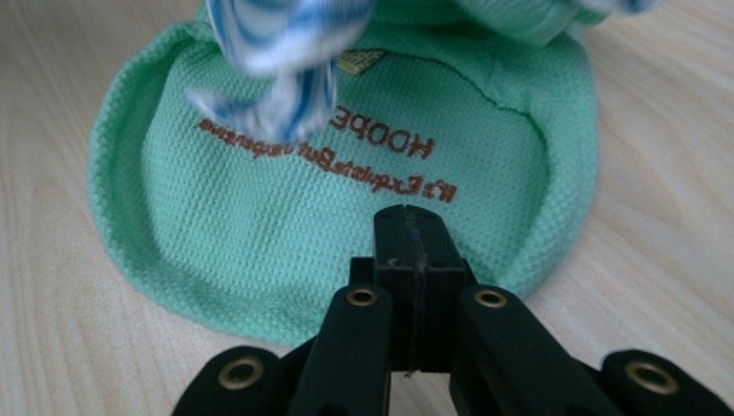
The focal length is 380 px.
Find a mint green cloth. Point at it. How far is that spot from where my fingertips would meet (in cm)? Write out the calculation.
Where the fingertips would meet: at (396, 229), depth ≈ 11.2 cm
Mint green cloth: at (232, 215), depth ≈ 12.8 cm
Forward = object depth − fingertip depth = 12.8 − 11.2 = 1.6 cm
Right of the fingertips ≈ -5.4 cm
Down from the fingertips ≈ -0.4 cm
Total distance = √(forward² + right² + down²) = √(1.6² + (-5.4)² + (-0.4)²) = 5.6 cm
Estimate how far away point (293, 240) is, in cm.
12.2
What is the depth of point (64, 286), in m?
0.13
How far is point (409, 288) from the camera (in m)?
0.07
